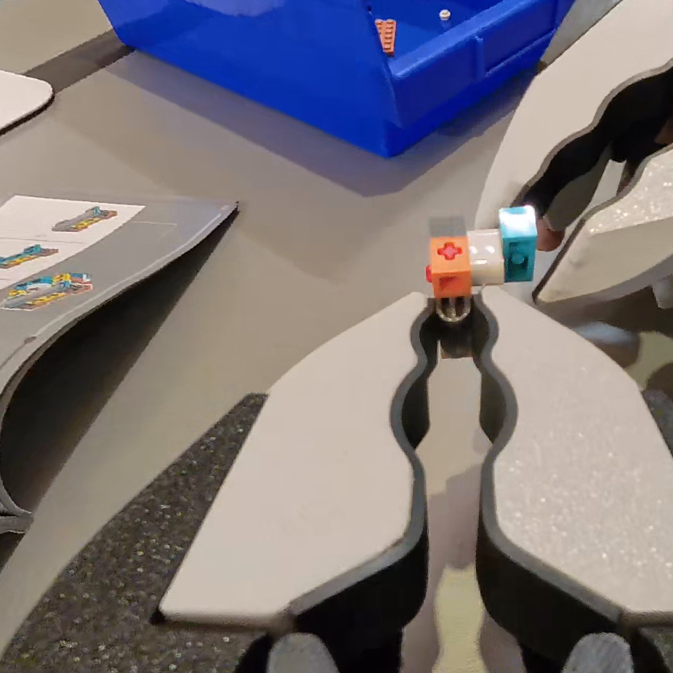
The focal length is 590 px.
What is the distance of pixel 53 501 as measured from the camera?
21.2 centimetres

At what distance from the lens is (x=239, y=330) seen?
249mm

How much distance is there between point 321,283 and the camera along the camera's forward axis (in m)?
0.26

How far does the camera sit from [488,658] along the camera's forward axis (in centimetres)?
15.0

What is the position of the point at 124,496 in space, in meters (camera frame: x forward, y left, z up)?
(0.207, 0.065, -0.052)

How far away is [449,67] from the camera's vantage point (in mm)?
285

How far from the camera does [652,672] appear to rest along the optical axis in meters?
0.06

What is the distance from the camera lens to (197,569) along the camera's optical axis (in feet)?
0.24

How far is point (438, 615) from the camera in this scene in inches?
6.29

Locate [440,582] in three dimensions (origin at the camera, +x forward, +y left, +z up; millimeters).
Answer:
(165, -31, -71)

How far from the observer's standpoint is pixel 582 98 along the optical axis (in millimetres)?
146

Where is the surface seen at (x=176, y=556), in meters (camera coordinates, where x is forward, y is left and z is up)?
(0.074, 0.018, -0.026)
